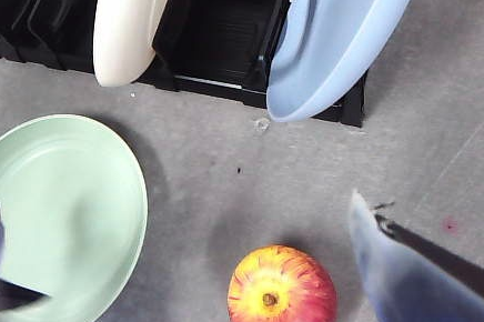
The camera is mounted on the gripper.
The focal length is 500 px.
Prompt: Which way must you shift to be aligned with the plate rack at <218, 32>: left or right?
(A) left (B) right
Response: B

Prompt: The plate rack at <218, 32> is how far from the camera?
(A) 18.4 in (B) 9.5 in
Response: A

